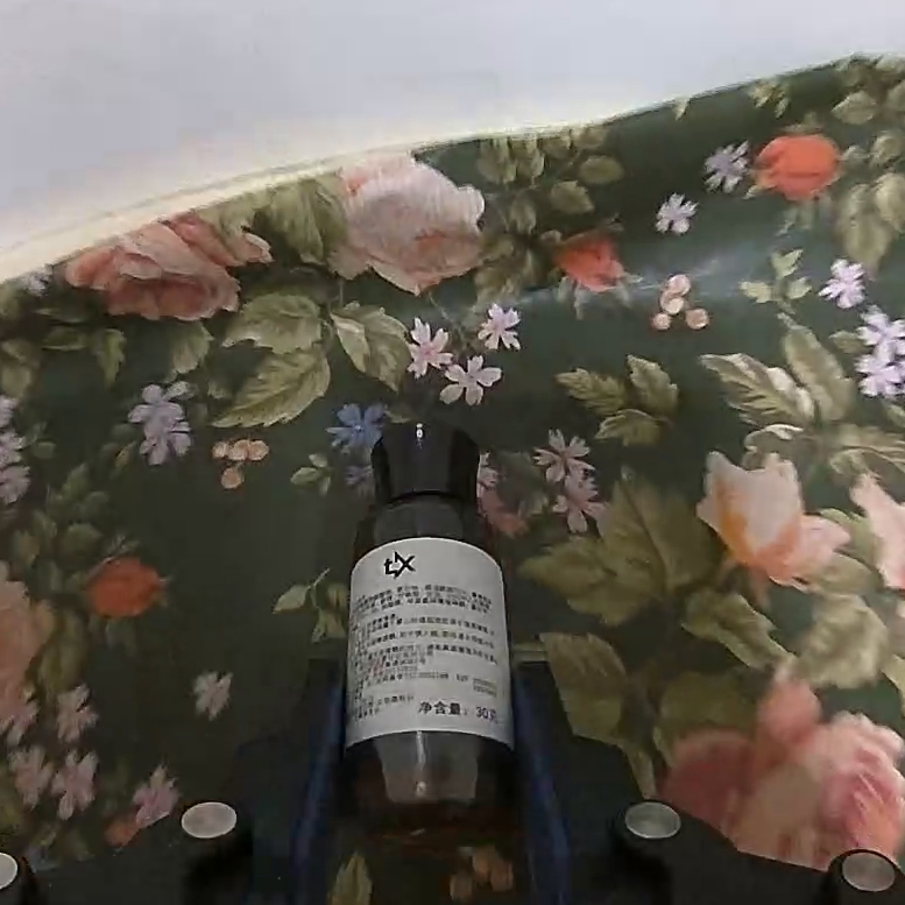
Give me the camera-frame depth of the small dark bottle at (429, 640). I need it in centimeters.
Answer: It's 10.7 centimeters away.
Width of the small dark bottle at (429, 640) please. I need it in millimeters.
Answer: Approximately 25 millimeters.
